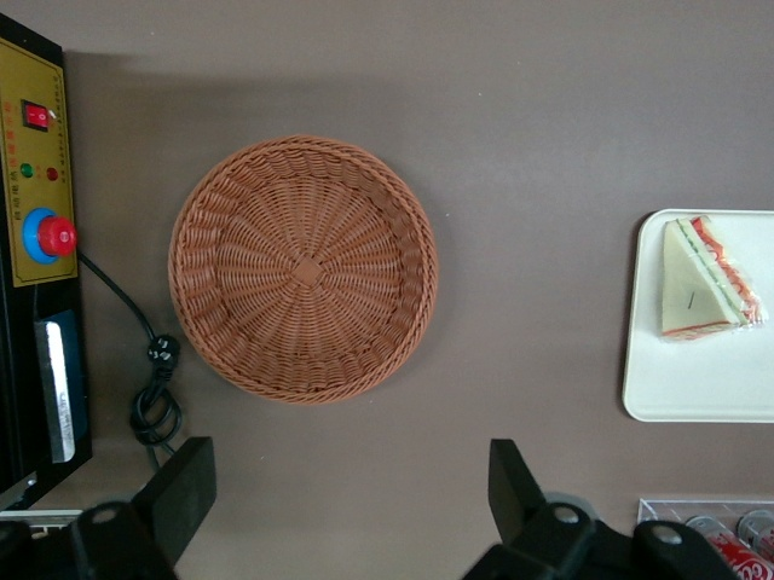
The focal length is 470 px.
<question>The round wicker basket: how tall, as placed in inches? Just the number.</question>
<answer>2.2</answer>
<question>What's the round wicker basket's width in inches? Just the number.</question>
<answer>11.4</answer>
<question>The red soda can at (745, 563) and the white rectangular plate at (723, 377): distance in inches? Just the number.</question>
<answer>8.6</answer>
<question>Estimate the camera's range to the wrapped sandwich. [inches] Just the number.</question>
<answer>20.4</answer>
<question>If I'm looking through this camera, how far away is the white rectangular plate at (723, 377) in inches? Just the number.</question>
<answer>23.2</answer>
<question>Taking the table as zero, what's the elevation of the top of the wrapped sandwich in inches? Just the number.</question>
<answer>3.6</answer>
